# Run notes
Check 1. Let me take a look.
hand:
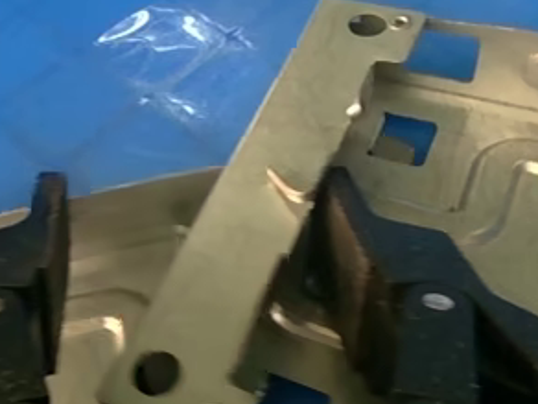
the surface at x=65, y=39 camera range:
23.7 cm
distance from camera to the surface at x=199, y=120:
21.0 cm
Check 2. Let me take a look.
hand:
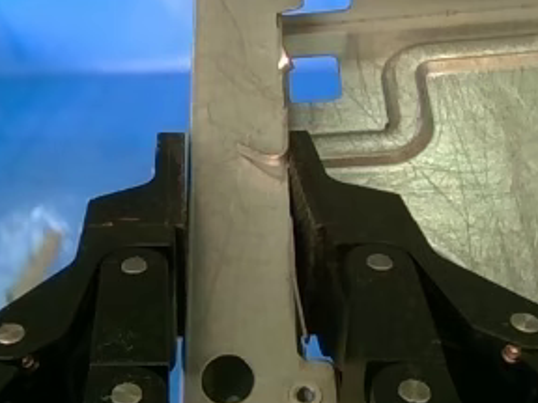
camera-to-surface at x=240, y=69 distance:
17.0 cm
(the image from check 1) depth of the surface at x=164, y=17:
23.9 cm
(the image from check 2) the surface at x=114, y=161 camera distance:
43.1 cm
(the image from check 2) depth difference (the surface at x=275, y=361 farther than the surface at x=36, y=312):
2.3 cm
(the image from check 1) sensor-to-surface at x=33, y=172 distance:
20.4 cm
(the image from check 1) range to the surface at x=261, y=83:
21.7 cm
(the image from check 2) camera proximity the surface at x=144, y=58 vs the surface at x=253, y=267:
The surface at x=253, y=267
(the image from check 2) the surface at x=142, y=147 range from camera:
42.9 cm
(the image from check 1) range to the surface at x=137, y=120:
21.2 cm
